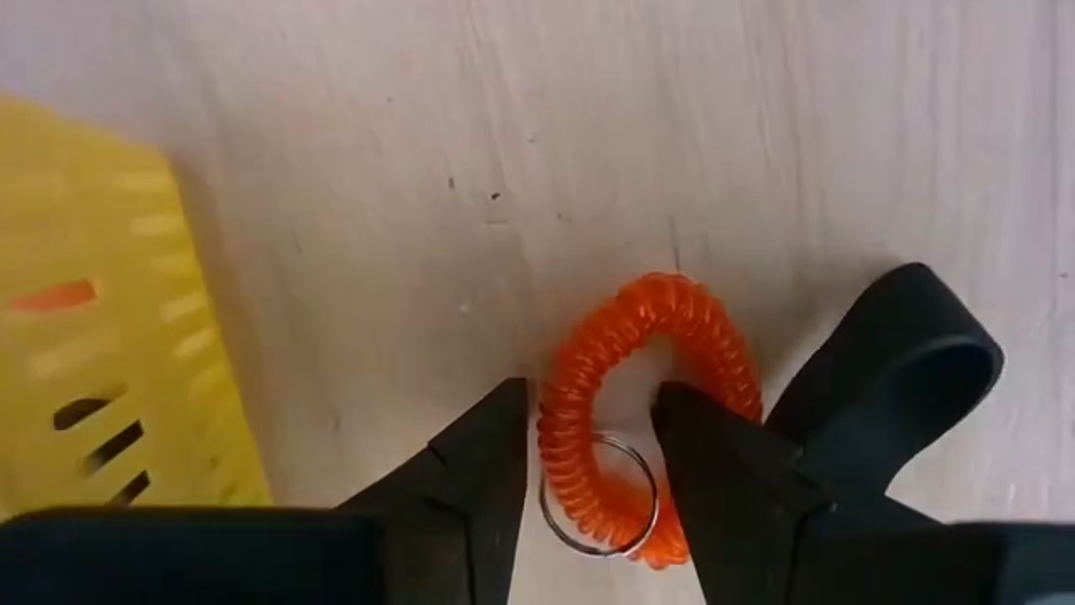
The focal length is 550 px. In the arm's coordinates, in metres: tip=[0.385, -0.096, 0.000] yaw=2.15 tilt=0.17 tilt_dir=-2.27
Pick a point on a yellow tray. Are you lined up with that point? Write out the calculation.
Yellow tray: at (101, 320)
Spot straight below the gripper: (592, 402)
Gap right in the image ≈ -0.071 m
Gap up in the image ≈ 0.023 m
Image right, in the arm's axes = (cos(yaw), sin(yaw)) = (cos(2.15), sin(2.15)) = (-0.547, 0.837)
Image up, in the arm's axes = (-sin(yaw), cos(yaw)) = (-0.837, -0.547)
Move = gap right × image right + gap up × image up = -0.071 × (-0.547, 0.837) + 0.023 × (-0.837, -0.547) = (0.020, -0.072) m
Goal = tip + move = (0.385, -0.096) + (0.020, -0.072) = (0.405, -0.168) m
Length of the move = √(0.020² + (-0.072)²) = 0.075 m
Lined up (within 0.02 m)? 0.075 ≥ 0.02, so no
